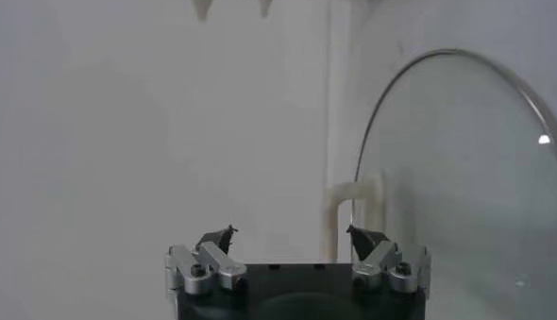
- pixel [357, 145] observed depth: 39.9 cm
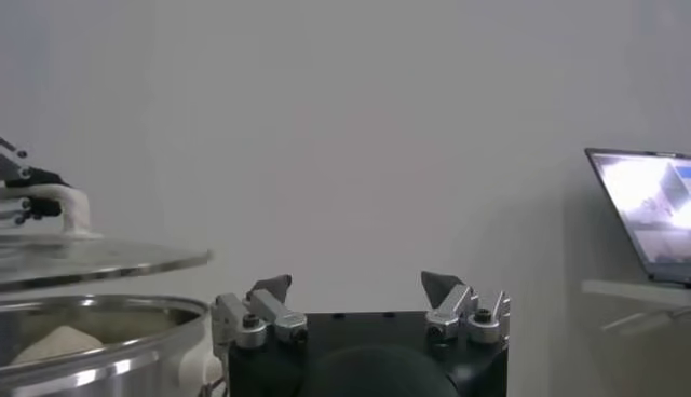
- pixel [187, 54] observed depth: 62.3 cm
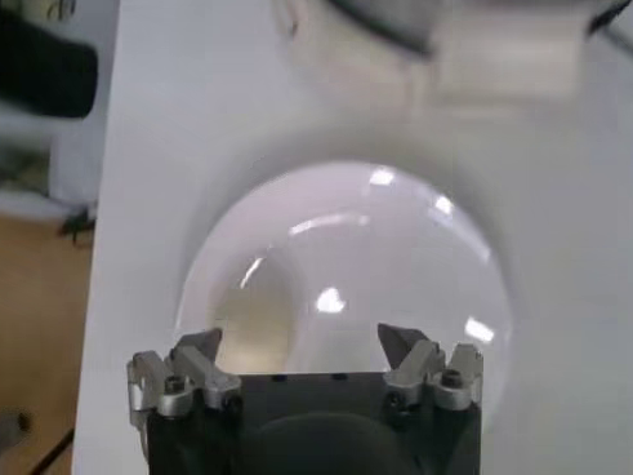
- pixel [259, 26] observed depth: 42.9 cm
